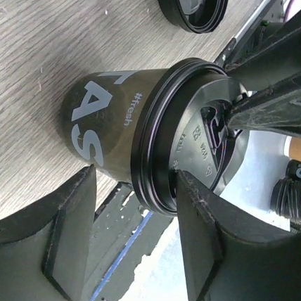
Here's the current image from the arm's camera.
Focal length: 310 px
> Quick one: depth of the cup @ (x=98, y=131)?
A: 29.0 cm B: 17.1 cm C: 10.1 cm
B: 17.1 cm
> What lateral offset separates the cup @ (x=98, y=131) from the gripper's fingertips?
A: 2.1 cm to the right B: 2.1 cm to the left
B: 2.1 cm to the left
